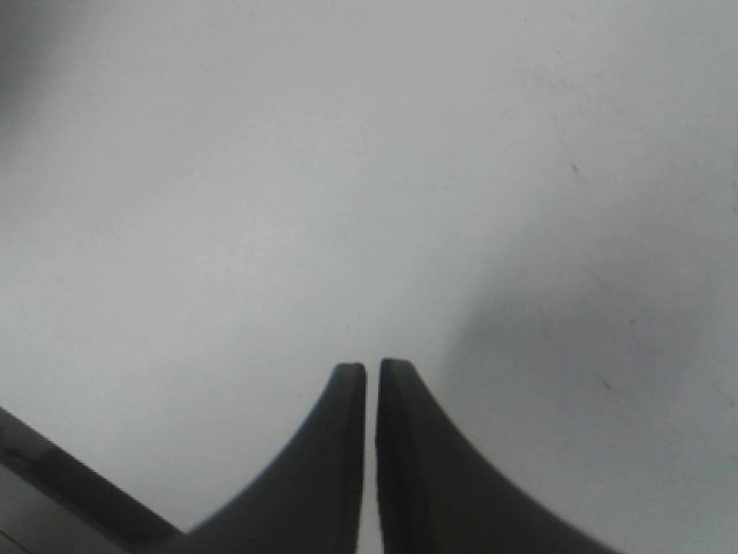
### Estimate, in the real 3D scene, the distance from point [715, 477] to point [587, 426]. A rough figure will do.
It's about 5 cm.

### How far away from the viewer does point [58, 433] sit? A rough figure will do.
It's 23 cm away.

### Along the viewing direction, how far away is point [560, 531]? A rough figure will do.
The camera is 6 cm from point [560, 531].

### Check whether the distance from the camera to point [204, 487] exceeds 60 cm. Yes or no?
no

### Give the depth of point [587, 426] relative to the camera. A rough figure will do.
I'd estimate 21 cm.

